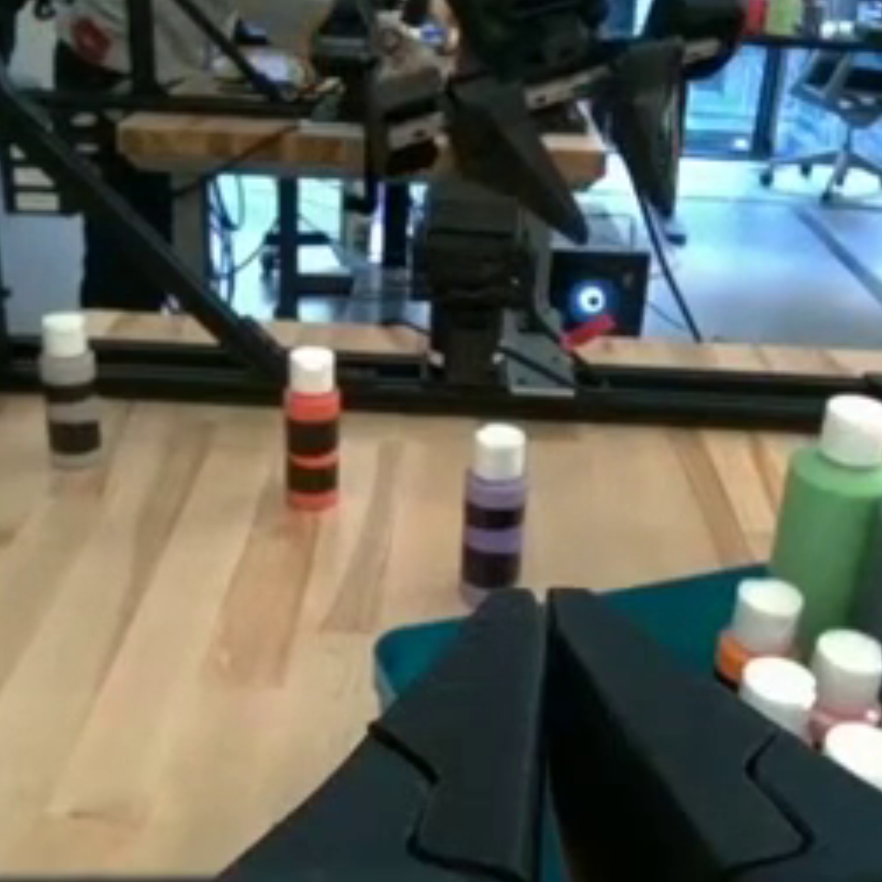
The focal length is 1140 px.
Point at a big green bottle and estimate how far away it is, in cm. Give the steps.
Position in the image: (848, 477)
Opposite edges: (782, 501), (869, 538)
Apparent size = sqrt((869 - 782)^2 + (538 - 501)^2) = 95 px
True size ≈ 3.9 cm
Depth = focal length * true size / apparent size = 1140 * 3.9 / 95 = 46.8 cm
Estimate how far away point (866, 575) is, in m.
0.476
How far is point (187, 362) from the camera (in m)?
0.860
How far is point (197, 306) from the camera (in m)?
0.814
